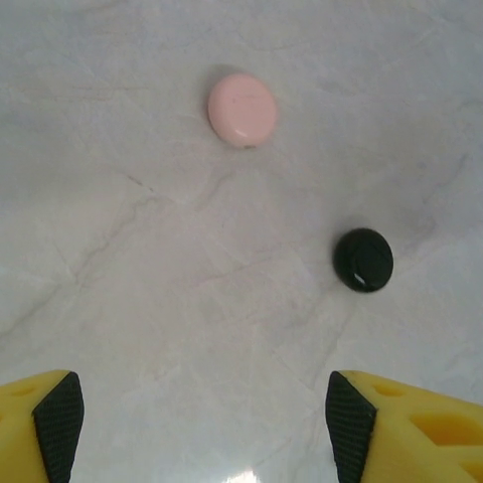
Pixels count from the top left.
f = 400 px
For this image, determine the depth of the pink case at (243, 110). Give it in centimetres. around 25.8 centimetres
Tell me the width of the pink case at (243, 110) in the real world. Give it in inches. around 1.9 inches
